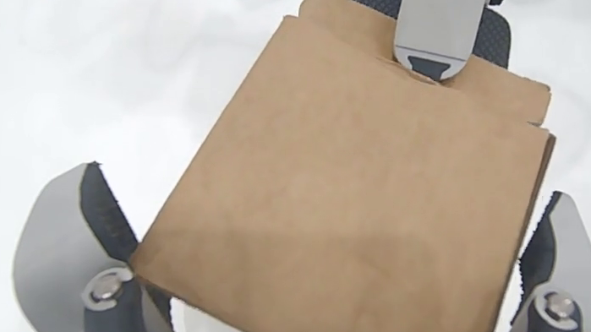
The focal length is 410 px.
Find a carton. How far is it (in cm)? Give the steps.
Location: (348, 195)
Opposite edges: (215, 123), (512, 267)
Apparent span = √((512 − 215)² + (267 − 123)²) = 330 px
Actual span ≈ 8.6 cm
Depth = focal length × actual span / apparent span = 410 × 8.6 / 330 = 10.7 cm
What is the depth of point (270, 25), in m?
0.218
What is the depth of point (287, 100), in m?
0.111
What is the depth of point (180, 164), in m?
0.183
